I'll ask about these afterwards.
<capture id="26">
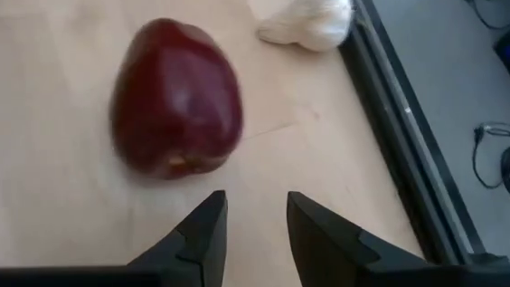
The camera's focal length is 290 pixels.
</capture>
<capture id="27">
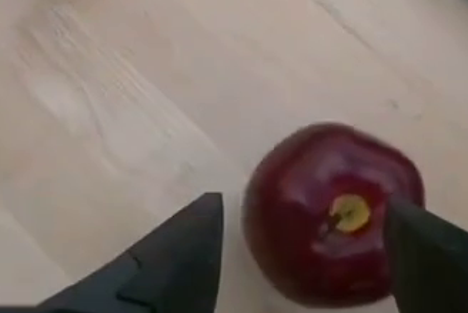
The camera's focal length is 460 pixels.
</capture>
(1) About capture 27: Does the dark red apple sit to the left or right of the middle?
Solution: right
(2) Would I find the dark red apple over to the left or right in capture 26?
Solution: left
